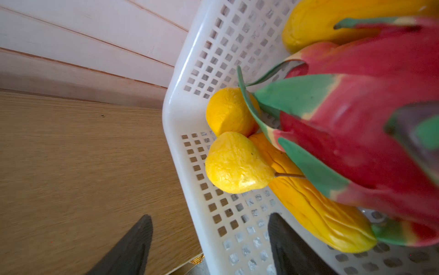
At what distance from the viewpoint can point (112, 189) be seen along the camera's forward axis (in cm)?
17.8

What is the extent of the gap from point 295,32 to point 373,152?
0.357ft

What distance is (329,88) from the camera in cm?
7.2

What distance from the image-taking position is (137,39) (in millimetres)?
267

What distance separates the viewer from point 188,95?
19.7 centimetres

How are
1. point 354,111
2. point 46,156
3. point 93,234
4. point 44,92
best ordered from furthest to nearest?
point 44,92
point 46,156
point 93,234
point 354,111

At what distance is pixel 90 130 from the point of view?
8.63 inches

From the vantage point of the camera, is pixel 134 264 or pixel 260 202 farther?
pixel 260 202

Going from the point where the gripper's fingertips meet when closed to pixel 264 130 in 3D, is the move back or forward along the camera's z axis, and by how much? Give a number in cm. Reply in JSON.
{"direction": "forward", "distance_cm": 1.8}

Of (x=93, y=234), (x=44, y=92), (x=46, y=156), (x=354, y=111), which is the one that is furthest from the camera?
(x=44, y=92)

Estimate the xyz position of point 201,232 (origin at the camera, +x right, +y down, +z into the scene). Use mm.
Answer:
(-7, 83, 139)

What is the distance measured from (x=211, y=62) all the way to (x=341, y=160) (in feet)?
0.492

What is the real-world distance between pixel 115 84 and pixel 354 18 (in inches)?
13.65

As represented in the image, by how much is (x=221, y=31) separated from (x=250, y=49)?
0.136ft

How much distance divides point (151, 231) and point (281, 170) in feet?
0.368

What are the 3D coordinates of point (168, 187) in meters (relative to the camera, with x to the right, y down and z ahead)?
(-0.055, 0.068, 0.213)

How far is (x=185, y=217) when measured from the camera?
0.194m

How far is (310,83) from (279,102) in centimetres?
1.9

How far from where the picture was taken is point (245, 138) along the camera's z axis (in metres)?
0.141

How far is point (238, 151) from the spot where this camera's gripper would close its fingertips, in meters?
0.057

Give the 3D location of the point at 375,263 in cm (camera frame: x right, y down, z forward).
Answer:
(13.9, 10.0, 12.8)

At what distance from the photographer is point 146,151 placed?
0.239 metres

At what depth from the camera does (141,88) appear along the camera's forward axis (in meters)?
0.332

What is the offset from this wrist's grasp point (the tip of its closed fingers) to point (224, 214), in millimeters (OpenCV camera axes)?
(16, 22, 57)

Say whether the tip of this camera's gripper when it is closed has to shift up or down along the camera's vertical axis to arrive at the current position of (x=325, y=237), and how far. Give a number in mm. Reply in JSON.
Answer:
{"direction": "down", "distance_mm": 22}

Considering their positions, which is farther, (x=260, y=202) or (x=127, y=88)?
(x=127, y=88)
